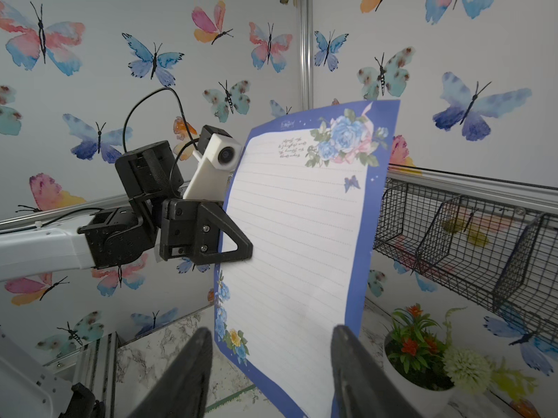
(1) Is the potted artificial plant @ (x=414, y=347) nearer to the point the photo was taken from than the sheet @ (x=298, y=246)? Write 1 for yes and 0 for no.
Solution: 0
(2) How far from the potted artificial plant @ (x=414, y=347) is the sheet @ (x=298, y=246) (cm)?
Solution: about 39.9 centimetres
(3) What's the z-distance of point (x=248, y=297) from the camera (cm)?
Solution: about 21.9 centimetres
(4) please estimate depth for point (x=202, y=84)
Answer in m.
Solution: about 0.650 metres
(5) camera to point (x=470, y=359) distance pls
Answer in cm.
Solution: about 40.3 centimetres
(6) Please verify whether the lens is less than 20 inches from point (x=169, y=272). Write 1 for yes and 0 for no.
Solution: 0
